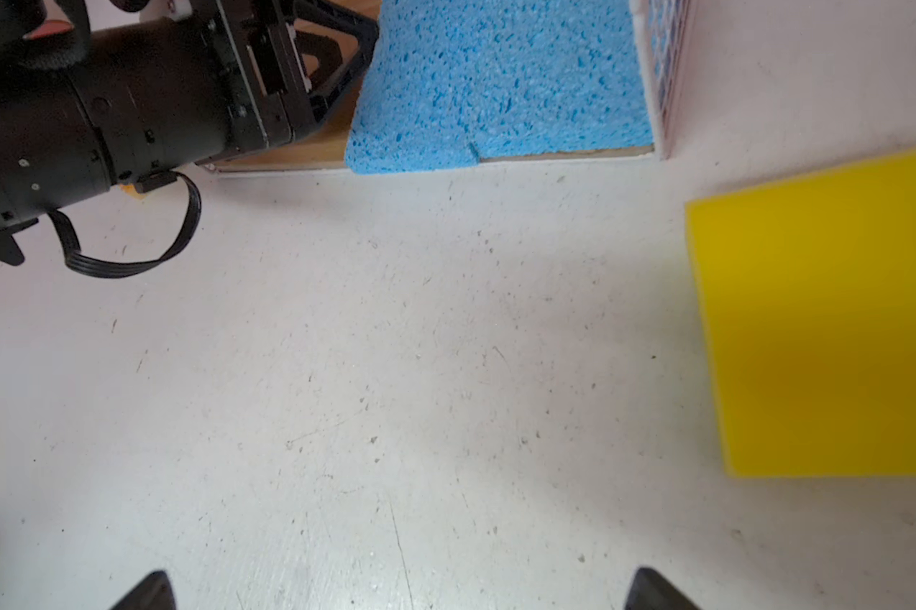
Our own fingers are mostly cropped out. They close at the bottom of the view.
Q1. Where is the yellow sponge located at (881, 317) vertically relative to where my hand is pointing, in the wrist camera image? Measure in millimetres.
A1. 29 millimetres up

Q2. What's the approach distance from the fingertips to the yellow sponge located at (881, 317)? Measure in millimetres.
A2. 56 millimetres

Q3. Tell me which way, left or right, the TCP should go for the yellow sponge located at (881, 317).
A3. right

